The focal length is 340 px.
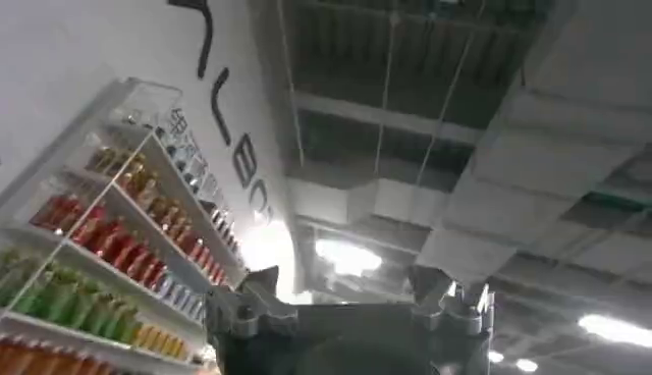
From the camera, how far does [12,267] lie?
1.474 meters

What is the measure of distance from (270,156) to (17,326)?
3575mm

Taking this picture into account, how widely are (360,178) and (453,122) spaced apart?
195.8cm

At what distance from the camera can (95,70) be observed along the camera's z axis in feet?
5.950

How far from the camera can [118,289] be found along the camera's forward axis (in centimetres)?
210.1

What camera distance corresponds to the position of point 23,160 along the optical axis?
1.567 m

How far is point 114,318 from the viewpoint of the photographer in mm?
1918

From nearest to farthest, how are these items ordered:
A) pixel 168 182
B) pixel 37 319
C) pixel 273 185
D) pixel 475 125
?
1. pixel 37 319
2. pixel 168 182
3. pixel 475 125
4. pixel 273 185

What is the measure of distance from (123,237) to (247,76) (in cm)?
218.2

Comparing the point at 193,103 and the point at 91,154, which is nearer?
the point at 91,154

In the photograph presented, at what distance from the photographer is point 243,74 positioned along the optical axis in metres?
3.420

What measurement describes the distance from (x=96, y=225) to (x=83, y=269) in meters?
0.243

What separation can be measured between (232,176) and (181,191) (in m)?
1.556

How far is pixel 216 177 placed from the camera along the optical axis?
346.1cm

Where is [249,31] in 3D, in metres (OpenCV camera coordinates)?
(-0.789, -1.587, 3.272)

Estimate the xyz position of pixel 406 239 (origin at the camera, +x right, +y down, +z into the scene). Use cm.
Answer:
(146.3, 86.9, 641.6)

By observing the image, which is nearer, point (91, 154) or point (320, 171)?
point (91, 154)

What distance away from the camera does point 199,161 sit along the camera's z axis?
307.6 cm

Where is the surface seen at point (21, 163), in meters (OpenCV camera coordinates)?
(-1.440, -0.143, 1.560)

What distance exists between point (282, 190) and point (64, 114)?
4130 mm

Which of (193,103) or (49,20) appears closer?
(49,20)

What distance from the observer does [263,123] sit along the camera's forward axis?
421.9cm

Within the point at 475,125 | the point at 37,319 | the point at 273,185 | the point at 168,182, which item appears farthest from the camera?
the point at 273,185
